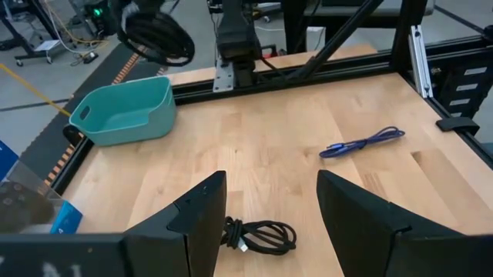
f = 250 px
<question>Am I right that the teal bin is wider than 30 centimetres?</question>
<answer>No</answer>
